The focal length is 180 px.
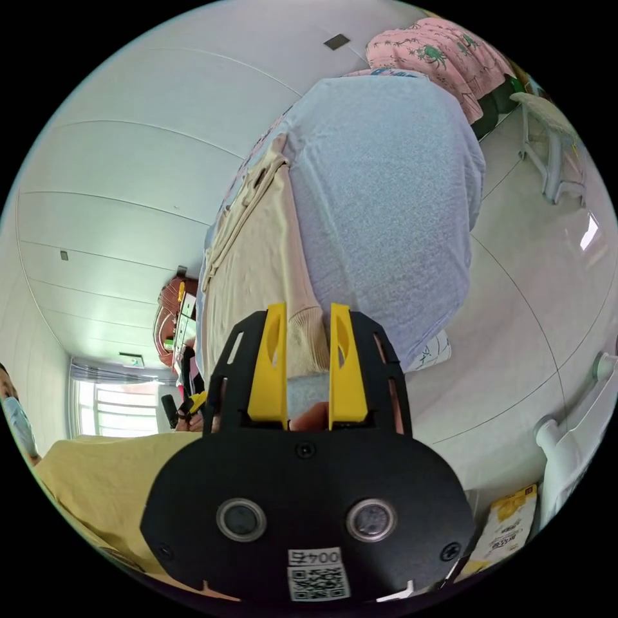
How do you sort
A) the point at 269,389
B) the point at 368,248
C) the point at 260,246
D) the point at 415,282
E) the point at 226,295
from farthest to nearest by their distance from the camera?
the point at 226,295
the point at 260,246
the point at 368,248
the point at 415,282
the point at 269,389

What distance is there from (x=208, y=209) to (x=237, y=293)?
1.129 metres

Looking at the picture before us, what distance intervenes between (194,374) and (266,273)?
4.947 feet

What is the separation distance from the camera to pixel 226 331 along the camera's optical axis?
39.0 cm

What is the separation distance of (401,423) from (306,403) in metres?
0.148

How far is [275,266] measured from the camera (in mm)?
263

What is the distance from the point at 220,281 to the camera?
49.8cm

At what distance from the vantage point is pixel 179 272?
1.382m

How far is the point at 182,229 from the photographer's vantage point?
1082 millimetres

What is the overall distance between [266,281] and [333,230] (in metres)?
0.137

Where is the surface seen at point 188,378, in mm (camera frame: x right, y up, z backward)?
(-1113, -610, -1360)

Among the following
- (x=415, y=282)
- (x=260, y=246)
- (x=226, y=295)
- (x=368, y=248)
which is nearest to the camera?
(x=415, y=282)

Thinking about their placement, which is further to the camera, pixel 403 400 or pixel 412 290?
pixel 412 290

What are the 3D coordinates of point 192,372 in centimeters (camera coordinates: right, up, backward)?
(-101.8, -52.4, -132.0)

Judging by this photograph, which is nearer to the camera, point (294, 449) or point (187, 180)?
point (294, 449)

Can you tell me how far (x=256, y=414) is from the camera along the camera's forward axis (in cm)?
5.9

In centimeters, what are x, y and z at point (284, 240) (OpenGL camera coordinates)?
(-3.4, 9.9, -23.4)

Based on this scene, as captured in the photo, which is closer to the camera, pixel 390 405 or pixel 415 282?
pixel 390 405

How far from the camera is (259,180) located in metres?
0.372

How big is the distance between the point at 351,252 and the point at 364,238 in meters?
0.020

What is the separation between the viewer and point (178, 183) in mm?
799

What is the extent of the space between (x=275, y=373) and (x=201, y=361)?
0.670 meters

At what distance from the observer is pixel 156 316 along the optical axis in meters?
1.508
